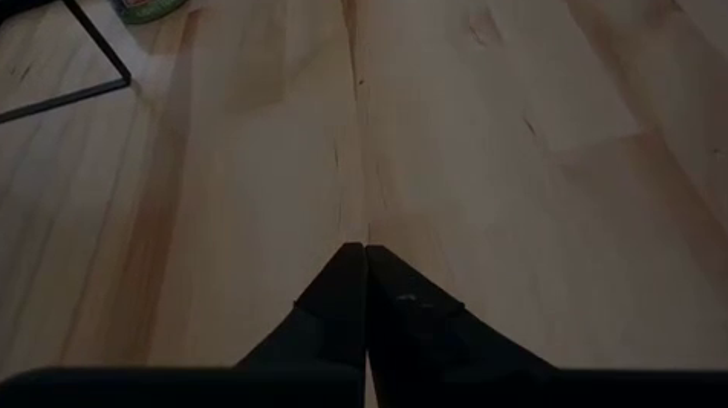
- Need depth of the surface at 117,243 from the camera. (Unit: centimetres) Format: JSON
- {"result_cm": 28.0}
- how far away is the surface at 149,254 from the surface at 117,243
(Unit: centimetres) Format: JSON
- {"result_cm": 2.7}
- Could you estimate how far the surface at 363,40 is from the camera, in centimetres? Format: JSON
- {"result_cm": 33.7}
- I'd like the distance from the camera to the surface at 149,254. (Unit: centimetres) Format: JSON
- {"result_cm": 26.9}
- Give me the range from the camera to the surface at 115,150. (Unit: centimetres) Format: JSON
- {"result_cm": 33.2}
